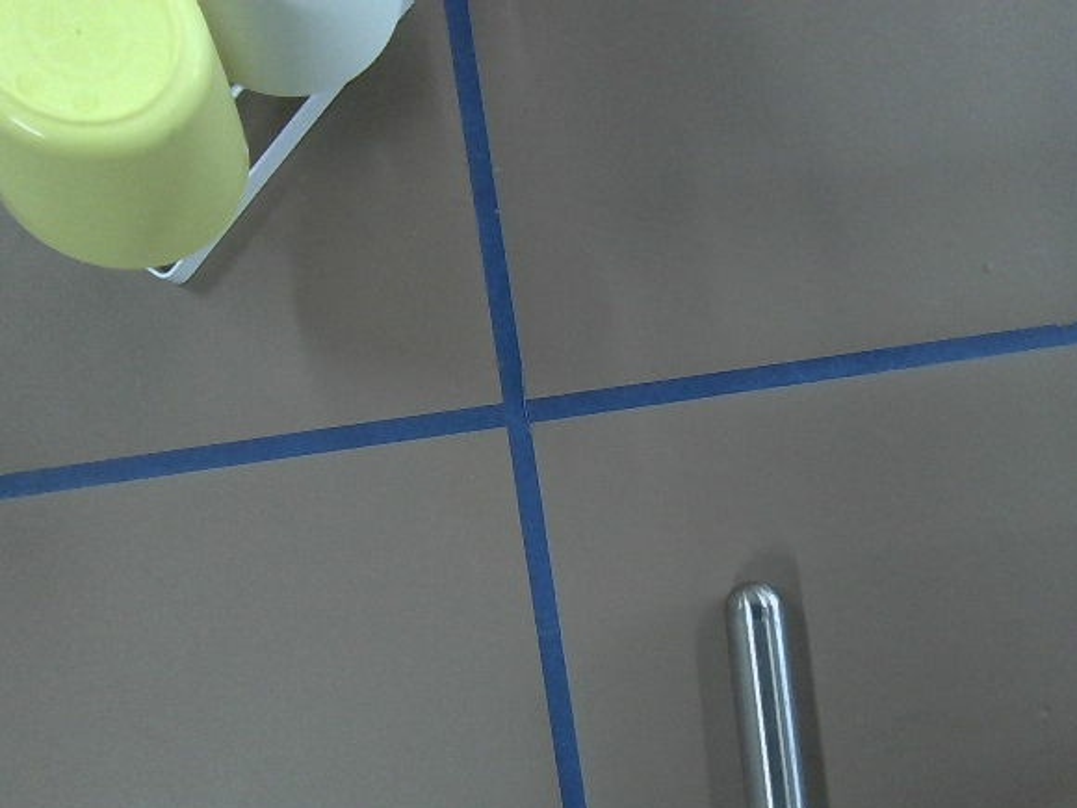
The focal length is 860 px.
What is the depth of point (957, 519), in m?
0.37
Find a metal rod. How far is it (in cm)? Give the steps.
Location: (765, 701)
Opposite edges: (741, 742), (798, 735)
Span in the image = sqrt((798 - 741)^2 + (742 - 735)^2) = 57 px
Real span: about 2.4 cm
Distance from the camera = focal length * real span / span in the image = 860 * 2.4 / 57 = 36.2 cm
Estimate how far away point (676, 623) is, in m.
0.36
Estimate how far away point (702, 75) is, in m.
0.36
